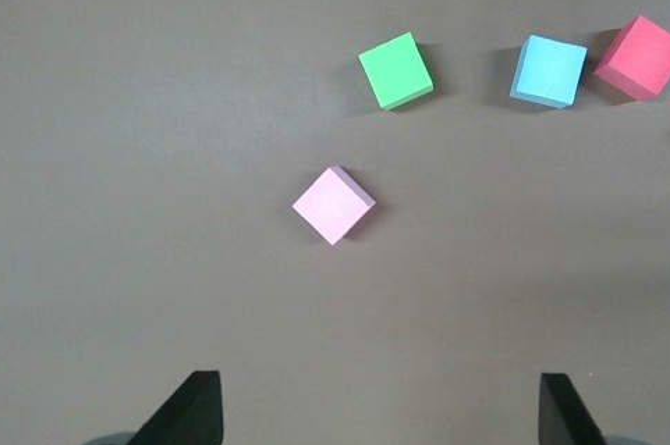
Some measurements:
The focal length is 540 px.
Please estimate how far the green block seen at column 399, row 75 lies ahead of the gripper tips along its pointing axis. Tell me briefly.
419 millimeters more.
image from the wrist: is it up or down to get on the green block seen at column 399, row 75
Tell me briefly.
Up, in the camera frame.
